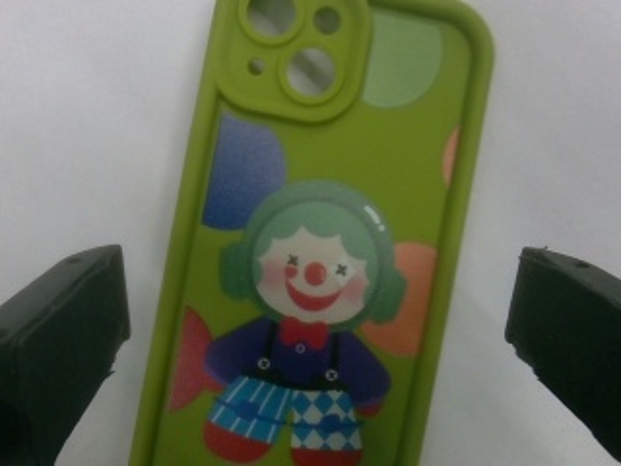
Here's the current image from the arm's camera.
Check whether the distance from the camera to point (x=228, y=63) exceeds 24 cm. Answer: no
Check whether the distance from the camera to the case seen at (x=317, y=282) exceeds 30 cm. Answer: no
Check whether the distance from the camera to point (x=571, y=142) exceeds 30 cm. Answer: no
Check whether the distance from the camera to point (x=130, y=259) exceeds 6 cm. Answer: yes
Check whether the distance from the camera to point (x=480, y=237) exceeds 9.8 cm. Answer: yes
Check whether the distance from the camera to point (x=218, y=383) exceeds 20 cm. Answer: no
